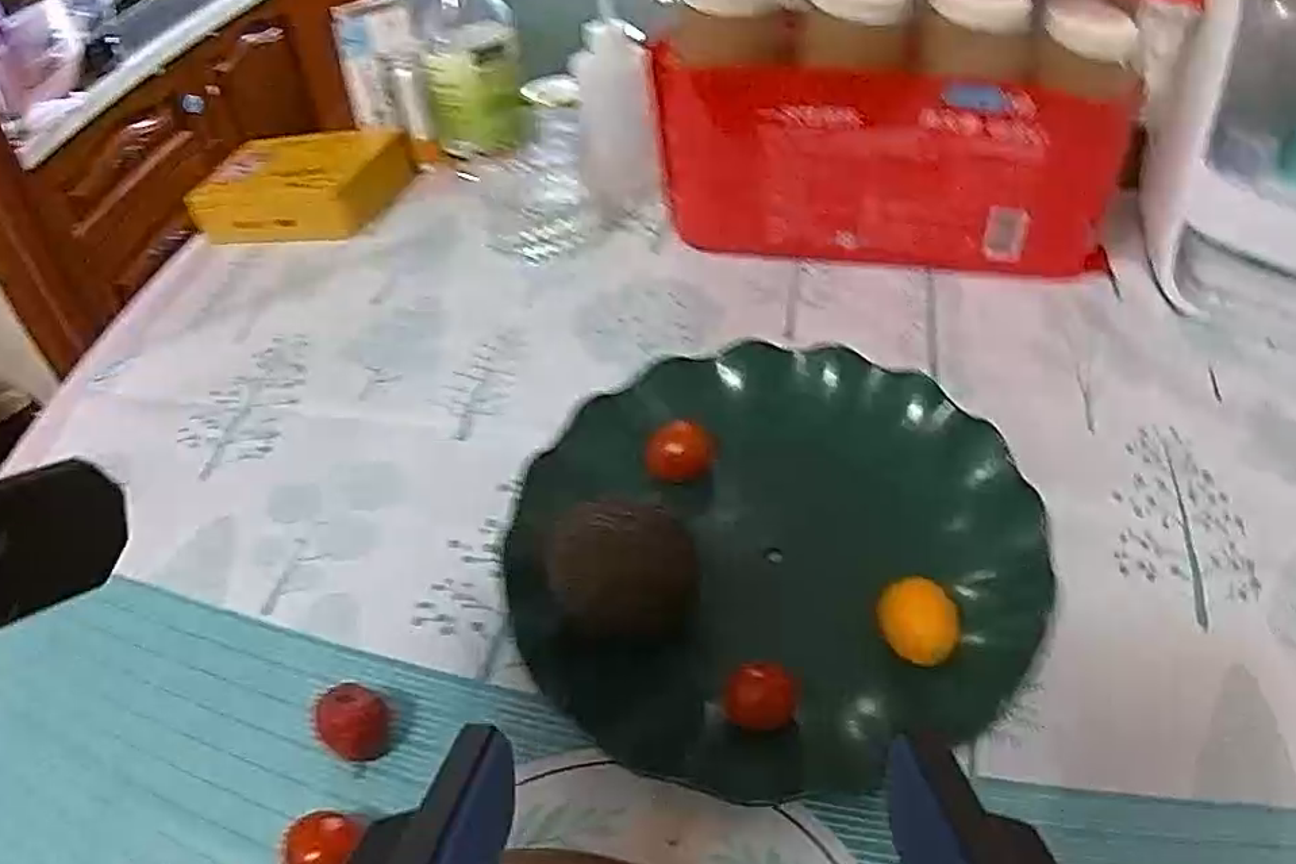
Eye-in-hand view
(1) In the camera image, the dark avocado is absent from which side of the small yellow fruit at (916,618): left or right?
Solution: right
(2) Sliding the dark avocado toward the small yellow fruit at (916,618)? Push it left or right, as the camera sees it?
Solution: right
